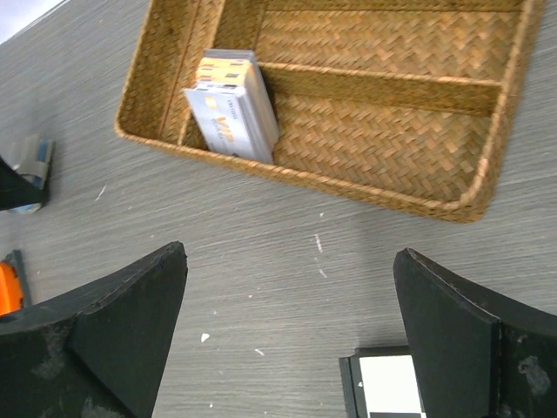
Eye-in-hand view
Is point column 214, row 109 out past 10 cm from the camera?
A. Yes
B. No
A
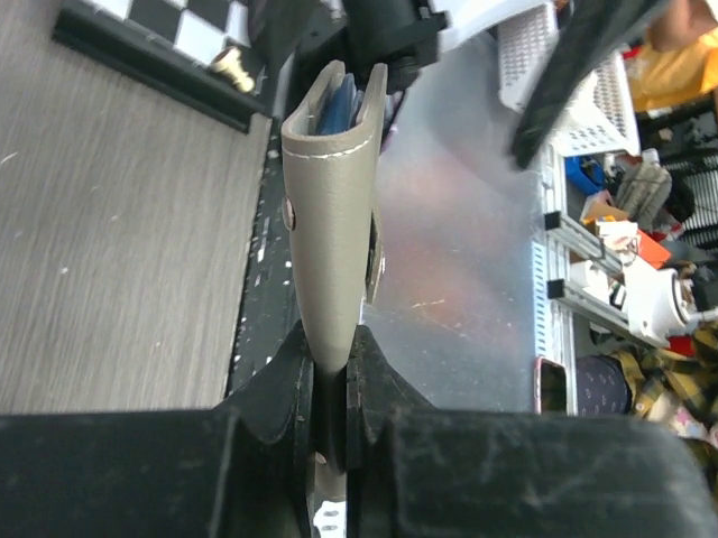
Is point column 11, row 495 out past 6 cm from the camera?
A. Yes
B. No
B
